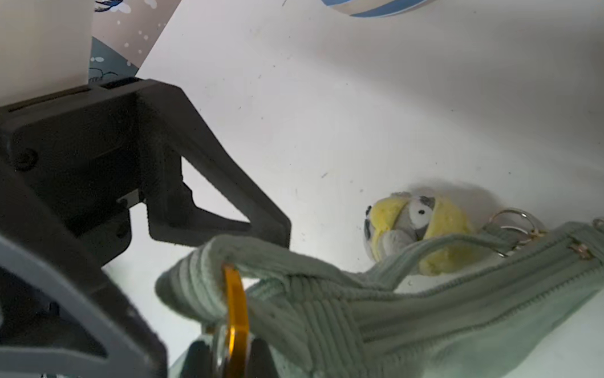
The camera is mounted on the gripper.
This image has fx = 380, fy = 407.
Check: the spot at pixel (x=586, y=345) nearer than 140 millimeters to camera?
No

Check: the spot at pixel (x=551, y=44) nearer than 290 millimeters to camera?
No

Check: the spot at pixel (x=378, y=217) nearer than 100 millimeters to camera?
No

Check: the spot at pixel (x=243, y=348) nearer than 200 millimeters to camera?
Yes

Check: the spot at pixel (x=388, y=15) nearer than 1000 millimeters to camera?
Yes

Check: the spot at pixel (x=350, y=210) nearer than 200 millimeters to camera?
No

